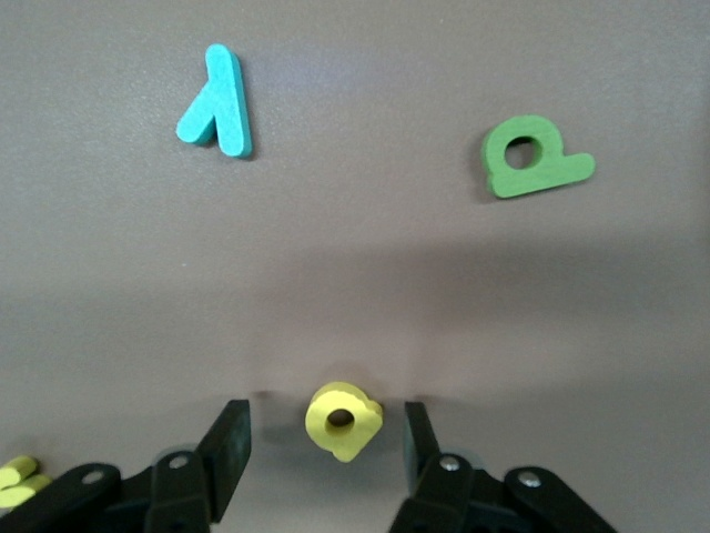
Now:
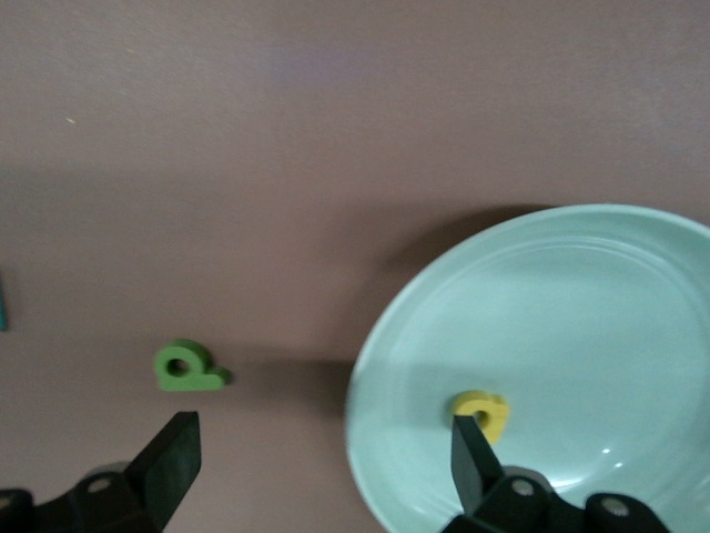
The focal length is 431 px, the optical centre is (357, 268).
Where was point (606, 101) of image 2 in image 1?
out of view
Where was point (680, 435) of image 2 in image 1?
out of view
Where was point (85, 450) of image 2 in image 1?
[369, 338]
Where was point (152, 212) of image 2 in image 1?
out of view
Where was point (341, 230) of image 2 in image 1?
out of view
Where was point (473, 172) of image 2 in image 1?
out of view
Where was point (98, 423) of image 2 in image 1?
[387, 289]
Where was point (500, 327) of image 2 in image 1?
out of view
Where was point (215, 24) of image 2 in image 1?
out of view
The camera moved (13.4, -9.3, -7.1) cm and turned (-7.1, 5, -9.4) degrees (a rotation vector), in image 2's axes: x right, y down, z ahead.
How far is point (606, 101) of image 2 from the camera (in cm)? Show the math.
In image 1: out of view, so can't triangulate
Estimated depth ≈ 17.7 cm
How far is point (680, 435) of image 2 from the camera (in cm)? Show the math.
In image 1: out of view, so can't triangulate
Estimated depth ≈ 21.3 cm
